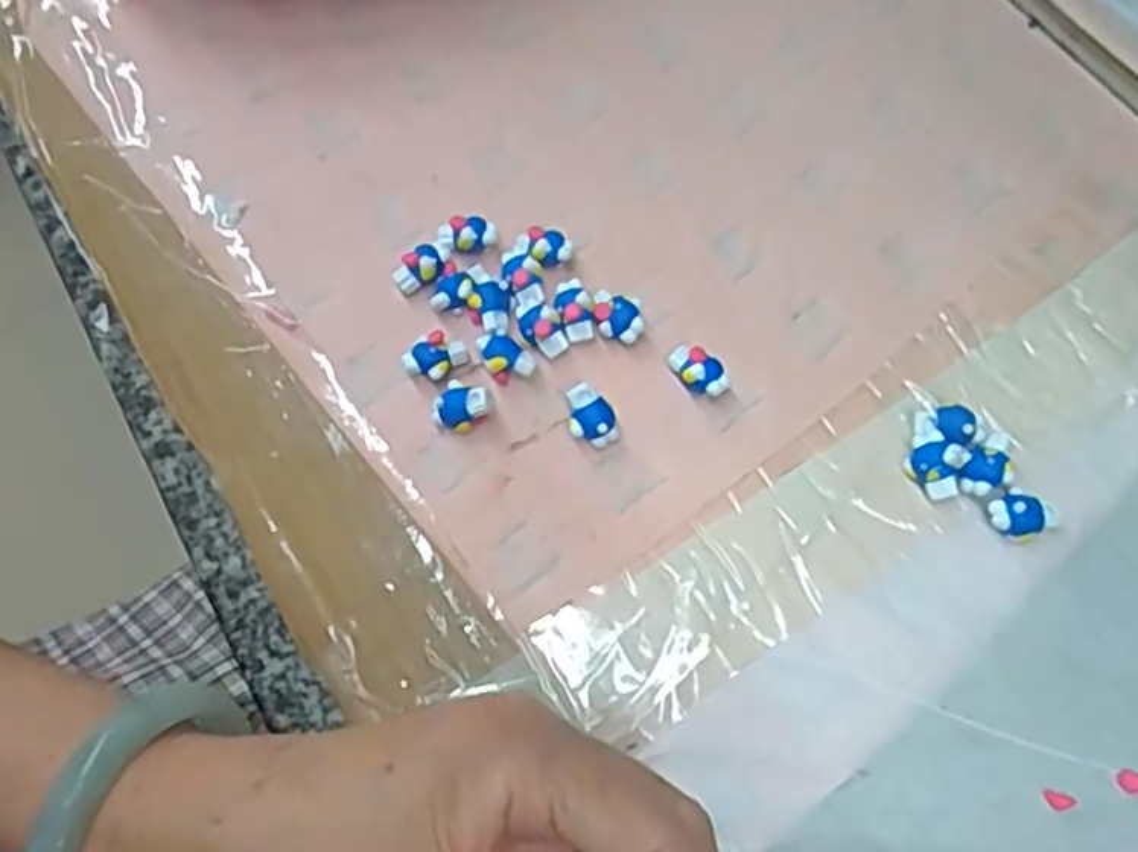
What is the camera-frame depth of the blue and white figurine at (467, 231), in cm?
33.7
